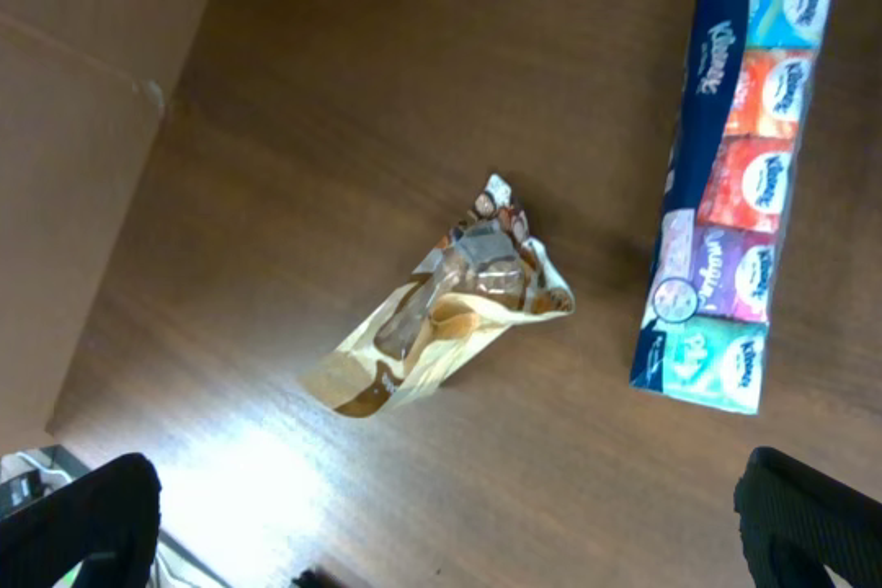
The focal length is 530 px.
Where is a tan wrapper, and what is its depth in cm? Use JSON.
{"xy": [484, 286], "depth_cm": 36.6}
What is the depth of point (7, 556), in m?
0.062
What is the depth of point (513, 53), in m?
0.425
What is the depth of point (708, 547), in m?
0.355
